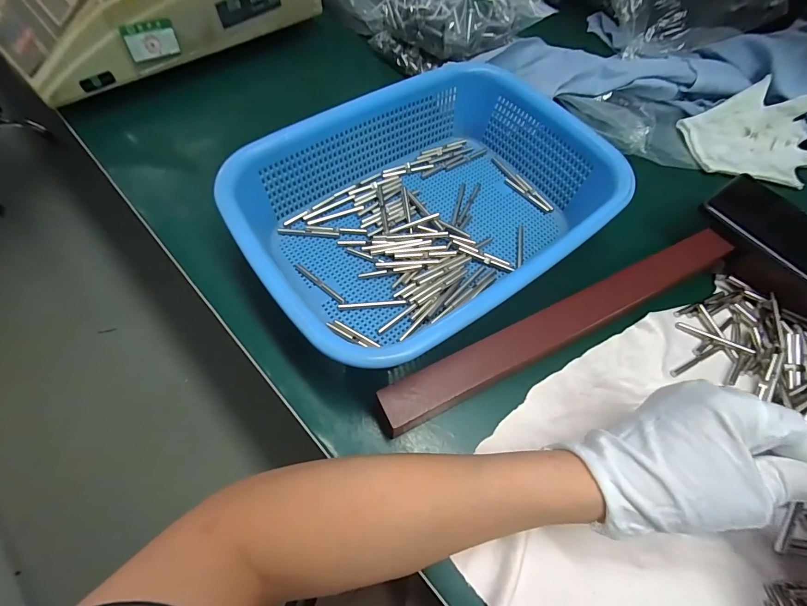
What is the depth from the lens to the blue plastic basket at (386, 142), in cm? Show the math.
Edges: (279, 306), (569, 112)
Physical size parallel to the image plane ≈ 28.8 cm
Size in pixels = √((569 - 279)² + (306 - 112)²) = 349 px
Focal length ≈ 360 px
Distance = focal length × physical size / size in pixels = 360 × 28.8 / 349 = 29.7 cm
